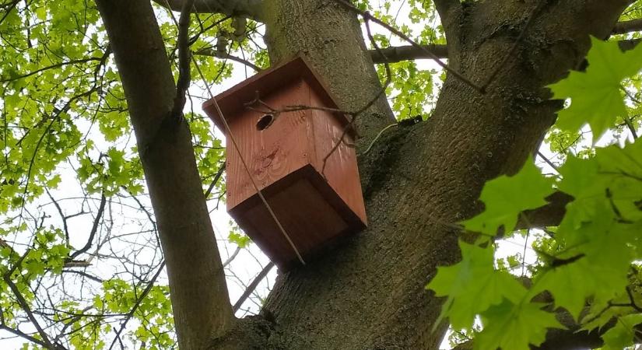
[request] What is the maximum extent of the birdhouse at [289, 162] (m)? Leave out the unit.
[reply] 0.30
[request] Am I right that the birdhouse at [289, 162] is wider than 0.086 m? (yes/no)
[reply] Yes
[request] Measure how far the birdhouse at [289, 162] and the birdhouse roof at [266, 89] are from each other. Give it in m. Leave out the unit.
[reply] 0.20
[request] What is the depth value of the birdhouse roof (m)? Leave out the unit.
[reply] 1.65
